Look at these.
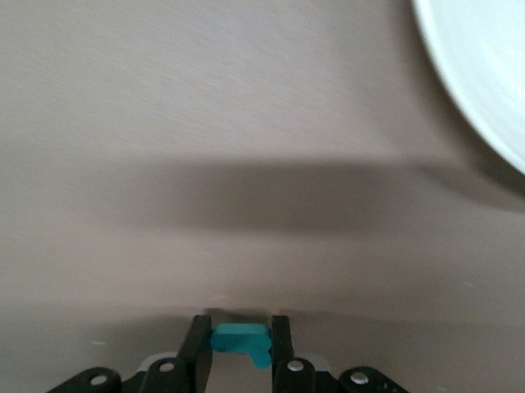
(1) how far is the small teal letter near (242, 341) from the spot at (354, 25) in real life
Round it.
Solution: 5 inches.
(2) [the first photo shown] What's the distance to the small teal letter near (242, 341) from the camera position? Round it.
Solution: 6 inches.
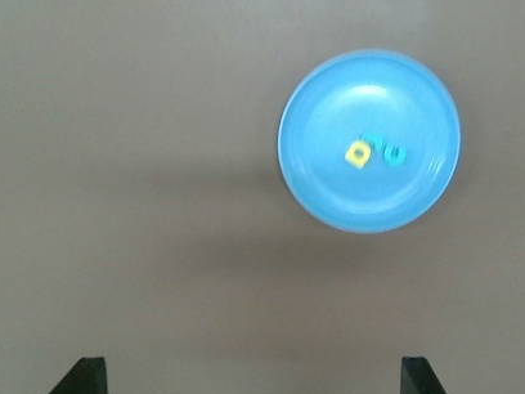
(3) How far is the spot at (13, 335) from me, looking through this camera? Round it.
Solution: 26 inches.
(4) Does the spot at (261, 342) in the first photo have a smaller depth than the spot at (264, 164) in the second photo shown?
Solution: Yes.
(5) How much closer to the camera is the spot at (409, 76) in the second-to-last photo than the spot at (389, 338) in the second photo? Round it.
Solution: 19 inches.
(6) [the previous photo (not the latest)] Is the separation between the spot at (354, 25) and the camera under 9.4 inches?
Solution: Yes.
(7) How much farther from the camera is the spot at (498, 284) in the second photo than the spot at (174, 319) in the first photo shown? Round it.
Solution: 17 inches.
